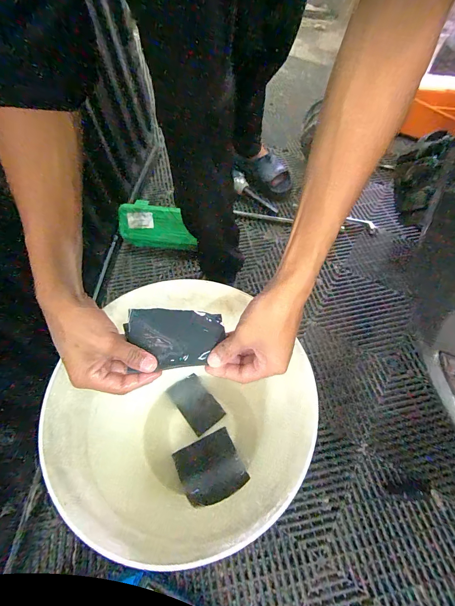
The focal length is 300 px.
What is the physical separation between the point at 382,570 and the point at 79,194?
683mm

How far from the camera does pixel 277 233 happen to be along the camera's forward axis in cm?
84.8

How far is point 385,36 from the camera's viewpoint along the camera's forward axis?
0.225 metres

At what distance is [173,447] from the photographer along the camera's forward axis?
54.9cm

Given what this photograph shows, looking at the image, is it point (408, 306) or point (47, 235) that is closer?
point (47, 235)

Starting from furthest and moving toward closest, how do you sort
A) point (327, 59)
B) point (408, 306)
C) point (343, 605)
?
point (327, 59)
point (408, 306)
point (343, 605)

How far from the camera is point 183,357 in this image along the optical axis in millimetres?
355

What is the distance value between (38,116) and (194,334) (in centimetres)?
26.8

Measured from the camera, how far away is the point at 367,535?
490mm

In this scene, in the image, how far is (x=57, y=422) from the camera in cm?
34.8

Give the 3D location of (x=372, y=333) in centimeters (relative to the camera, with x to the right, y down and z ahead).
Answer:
(32.8, 6.8, 67.7)

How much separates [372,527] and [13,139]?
0.720m

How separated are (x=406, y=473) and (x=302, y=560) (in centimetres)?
23.2

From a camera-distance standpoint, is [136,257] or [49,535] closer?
[49,535]

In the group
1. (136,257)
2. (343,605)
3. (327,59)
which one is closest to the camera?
(343,605)

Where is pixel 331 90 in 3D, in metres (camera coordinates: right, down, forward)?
(0.092, -0.187, 0.263)

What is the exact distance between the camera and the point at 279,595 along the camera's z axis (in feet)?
1.489

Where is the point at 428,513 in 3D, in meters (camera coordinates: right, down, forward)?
(0.337, 0.352, 0.500)

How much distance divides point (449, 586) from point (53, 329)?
0.668 metres

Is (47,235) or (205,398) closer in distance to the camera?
(47,235)

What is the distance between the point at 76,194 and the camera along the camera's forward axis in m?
0.314

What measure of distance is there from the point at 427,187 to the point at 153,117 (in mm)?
795

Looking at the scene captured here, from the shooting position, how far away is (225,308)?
0.454m
